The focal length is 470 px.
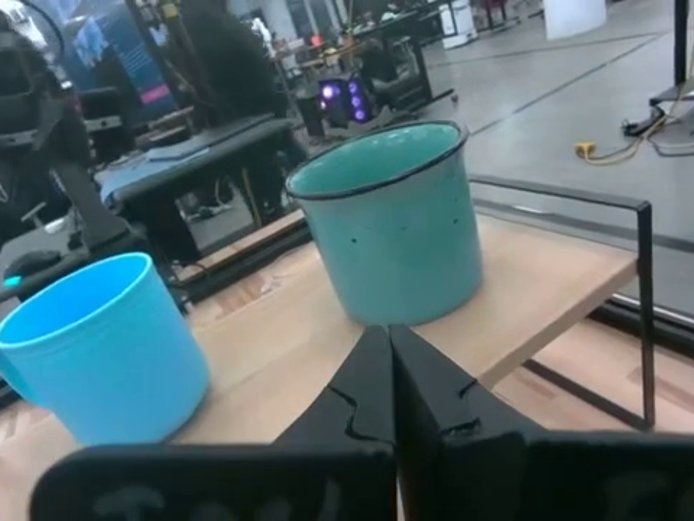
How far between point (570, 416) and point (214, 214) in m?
3.46

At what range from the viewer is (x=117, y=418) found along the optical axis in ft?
0.78

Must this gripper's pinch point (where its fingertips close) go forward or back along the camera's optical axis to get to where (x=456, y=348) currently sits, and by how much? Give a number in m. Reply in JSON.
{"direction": "forward", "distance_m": 0.146}

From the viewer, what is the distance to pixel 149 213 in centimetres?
104.4

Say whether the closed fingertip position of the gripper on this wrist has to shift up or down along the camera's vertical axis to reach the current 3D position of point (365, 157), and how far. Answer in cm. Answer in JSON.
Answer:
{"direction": "up", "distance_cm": 9.1}

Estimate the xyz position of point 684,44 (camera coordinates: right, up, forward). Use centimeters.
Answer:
(200.4, 128.4, 282.6)

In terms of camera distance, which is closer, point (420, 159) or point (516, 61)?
point (420, 159)

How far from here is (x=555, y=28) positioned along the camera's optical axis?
467.9 cm

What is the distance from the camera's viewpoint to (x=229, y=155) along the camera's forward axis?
1137 millimetres

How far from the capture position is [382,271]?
26.4 centimetres

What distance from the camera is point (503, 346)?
24.6 centimetres

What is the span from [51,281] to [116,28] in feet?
1.74

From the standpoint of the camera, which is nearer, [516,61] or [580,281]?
[580,281]

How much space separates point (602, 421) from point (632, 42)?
15.467 ft

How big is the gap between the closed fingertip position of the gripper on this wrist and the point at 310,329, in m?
0.21

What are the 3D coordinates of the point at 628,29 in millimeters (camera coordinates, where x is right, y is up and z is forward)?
(2501, 2053, 4222)

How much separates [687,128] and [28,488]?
3.21 meters

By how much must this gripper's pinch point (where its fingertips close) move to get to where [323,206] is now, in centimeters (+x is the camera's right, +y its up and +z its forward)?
(-2.0, 4.8, 13.9)

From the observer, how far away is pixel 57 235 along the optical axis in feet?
3.89

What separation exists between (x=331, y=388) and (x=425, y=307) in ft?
0.69

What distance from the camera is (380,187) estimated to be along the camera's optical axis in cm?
23.4

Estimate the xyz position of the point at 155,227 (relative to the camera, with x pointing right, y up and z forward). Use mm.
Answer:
(-435, 74, 1053)

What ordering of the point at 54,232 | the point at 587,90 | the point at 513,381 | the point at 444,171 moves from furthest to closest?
the point at 587,90 → the point at 54,232 → the point at 513,381 → the point at 444,171

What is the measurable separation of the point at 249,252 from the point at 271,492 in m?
0.82

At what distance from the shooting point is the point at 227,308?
2.353ft

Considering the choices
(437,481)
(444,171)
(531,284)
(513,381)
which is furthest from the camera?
(513,381)

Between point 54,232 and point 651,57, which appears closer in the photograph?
point 54,232
